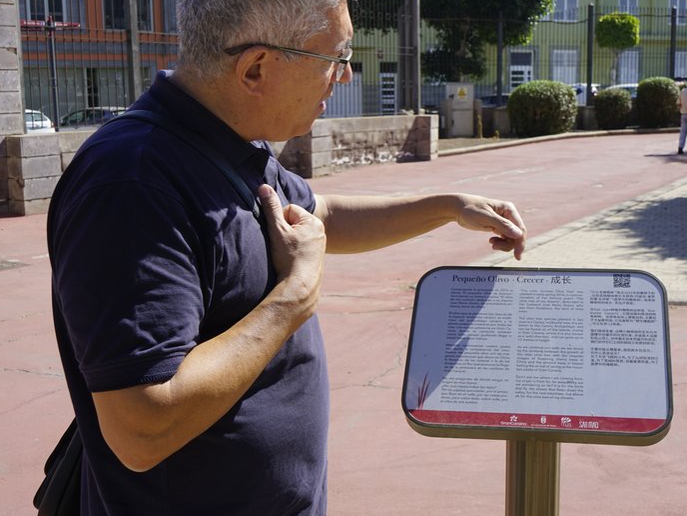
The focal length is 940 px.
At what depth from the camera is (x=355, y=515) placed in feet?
12.8

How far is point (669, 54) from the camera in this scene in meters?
30.0

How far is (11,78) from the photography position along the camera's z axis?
12.4 meters

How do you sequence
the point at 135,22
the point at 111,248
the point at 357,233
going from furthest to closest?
the point at 135,22
the point at 357,233
the point at 111,248

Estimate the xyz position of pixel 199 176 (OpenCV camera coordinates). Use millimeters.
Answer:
(-244, -139, 1619)

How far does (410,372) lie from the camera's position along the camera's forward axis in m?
2.03

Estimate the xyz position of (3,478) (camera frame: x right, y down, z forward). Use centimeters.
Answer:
(-152, 98, 438)

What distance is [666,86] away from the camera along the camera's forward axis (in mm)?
27281

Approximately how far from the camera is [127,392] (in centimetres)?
146

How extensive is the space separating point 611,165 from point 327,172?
574cm

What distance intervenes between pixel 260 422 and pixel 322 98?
2.11 ft

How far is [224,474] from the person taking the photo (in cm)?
169

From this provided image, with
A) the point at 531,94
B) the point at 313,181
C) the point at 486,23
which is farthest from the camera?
the point at 486,23

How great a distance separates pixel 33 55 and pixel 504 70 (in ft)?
66.4

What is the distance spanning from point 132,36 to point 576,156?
1077 centimetres

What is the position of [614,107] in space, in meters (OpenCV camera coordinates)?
(8.10, -4.49, 27.49)

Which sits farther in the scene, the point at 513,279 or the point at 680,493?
the point at 680,493

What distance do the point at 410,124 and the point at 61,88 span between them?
26.6ft

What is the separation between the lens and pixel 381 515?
12.8ft

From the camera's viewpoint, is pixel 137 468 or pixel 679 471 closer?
pixel 137 468

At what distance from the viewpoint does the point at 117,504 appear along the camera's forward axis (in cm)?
171

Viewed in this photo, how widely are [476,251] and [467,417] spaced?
24.8 ft

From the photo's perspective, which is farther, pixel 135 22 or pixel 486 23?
pixel 486 23
